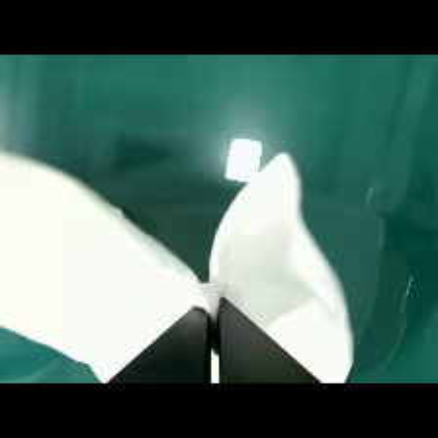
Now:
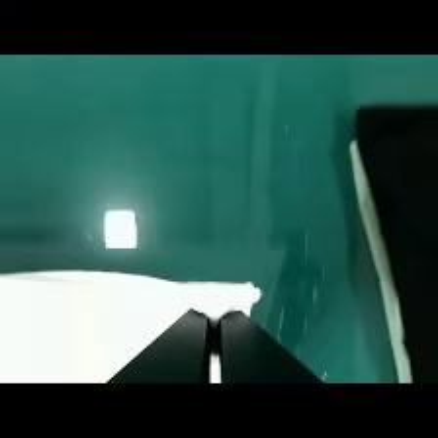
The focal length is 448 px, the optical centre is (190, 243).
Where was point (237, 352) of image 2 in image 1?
on the gripper
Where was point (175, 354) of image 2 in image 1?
on the gripper
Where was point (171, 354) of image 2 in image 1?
on the gripper
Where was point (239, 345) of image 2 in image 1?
on the gripper
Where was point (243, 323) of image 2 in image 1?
on the gripper
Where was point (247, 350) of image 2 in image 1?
on the gripper
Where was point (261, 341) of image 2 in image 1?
on the gripper
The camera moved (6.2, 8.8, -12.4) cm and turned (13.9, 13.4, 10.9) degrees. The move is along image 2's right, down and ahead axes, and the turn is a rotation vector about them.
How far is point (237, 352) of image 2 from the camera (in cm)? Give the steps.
In image 1: it moves with the camera, so can't triangulate
Estimated depth ≈ 12.2 cm
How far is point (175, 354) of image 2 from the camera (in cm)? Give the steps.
In image 1: it moves with the camera, so can't triangulate
Estimated depth ≈ 11.7 cm
